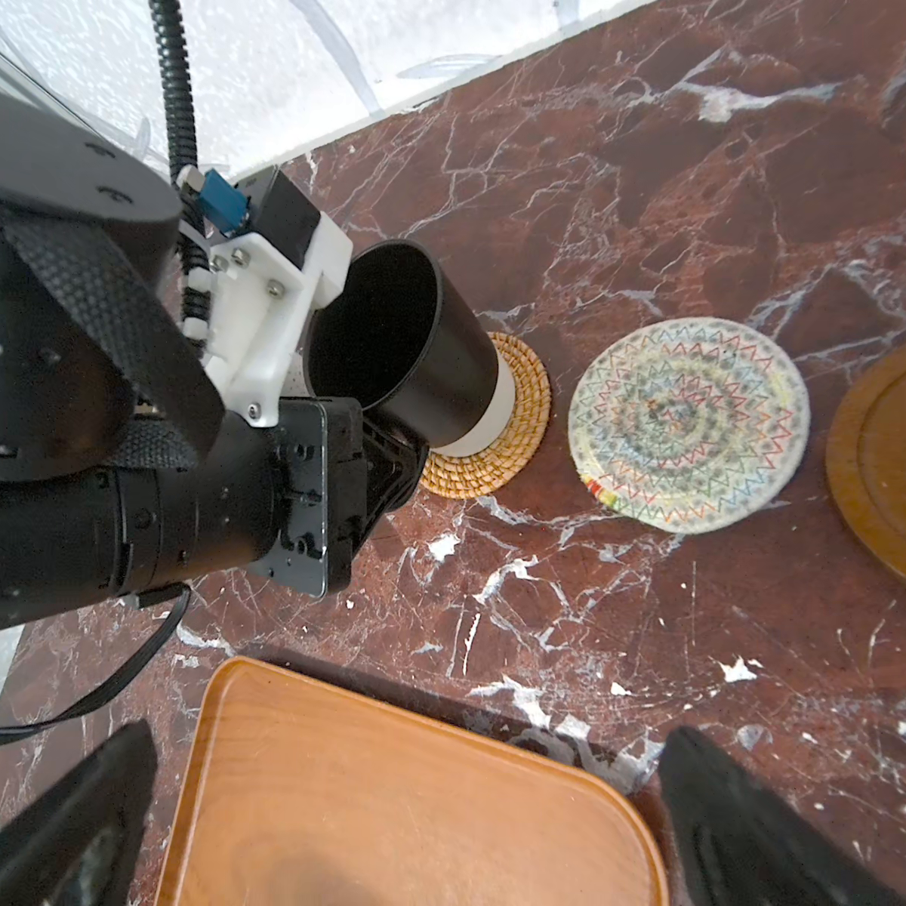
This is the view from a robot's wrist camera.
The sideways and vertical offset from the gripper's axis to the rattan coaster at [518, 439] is 0.074 m to the right and 0.041 m down.
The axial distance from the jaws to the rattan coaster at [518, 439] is 0.213 m.
